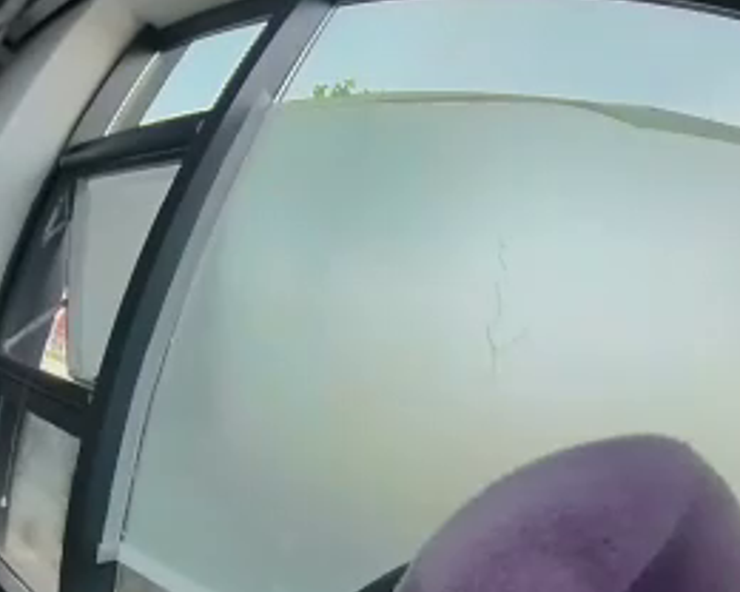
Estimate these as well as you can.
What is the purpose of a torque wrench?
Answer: A torque wrench is used to tighten a fastener to a specified torque.
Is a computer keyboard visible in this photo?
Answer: No, there is none
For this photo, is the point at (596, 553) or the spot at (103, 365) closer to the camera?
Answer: Of the point at (596, 553) and the spot at (103, 365), the camera is closer to the point at (596, 553).
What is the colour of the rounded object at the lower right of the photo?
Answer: The rounded object at the lower right is purple.
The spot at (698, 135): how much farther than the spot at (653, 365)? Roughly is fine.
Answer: Taking the spot at (653, 365) as the reference, the spot at (698, 135) is farther away by 150 mm.
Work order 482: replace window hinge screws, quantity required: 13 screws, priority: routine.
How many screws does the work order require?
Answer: The work order requires 13 screws.
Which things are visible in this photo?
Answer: Frosted window panes, dark frames, a rounded purple object, sky and leaves
